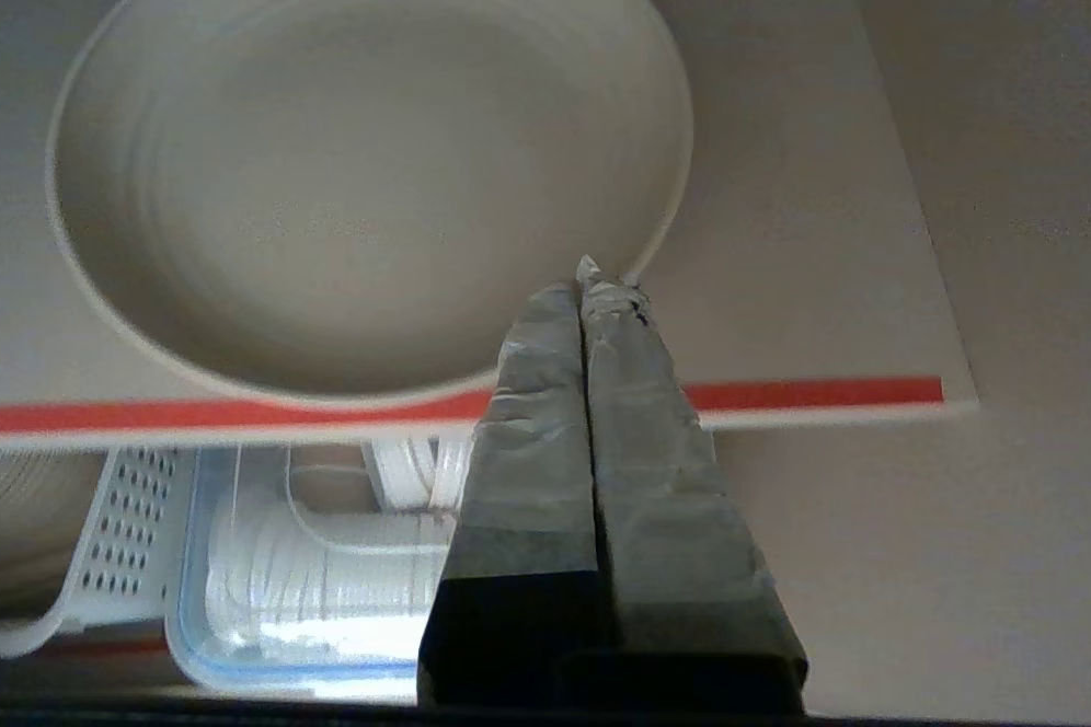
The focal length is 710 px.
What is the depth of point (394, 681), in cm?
36.5
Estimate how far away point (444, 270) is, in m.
0.237
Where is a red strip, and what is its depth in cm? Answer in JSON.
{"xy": [885, 391], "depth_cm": 21.8}
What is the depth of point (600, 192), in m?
0.246
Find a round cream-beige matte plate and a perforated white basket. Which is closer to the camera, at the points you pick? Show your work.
Round cream-beige matte plate: pixel (374, 120), depth ~ 26.4 cm
Perforated white basket: pixel (126, 561), depth ~ 42.6 cm
Compare the depths: 26.4 < 42.6
Answer: round cream-beige matte plate
